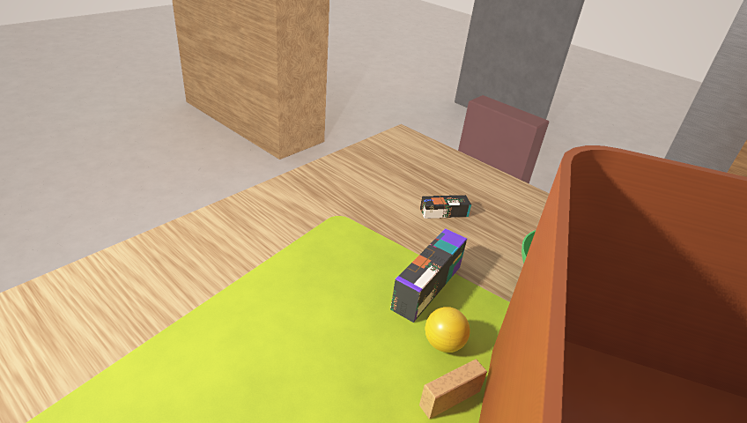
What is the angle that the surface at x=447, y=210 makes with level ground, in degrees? 89
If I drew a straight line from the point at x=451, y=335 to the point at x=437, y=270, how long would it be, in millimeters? 71
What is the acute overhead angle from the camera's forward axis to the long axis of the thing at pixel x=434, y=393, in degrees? 55
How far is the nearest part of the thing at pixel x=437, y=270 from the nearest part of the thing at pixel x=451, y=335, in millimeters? 15
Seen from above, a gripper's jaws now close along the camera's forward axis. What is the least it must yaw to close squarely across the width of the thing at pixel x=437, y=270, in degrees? 56
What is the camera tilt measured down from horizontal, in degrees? 36
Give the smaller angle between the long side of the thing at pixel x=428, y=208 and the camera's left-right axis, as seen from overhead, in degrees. 10
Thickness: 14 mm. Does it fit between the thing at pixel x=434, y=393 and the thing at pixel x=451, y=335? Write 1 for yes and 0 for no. 1
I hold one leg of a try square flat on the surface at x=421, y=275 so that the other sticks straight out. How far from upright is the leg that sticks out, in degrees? 0
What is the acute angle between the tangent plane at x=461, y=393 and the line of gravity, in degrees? 0
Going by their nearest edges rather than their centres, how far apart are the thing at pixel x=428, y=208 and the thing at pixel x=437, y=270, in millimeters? 73
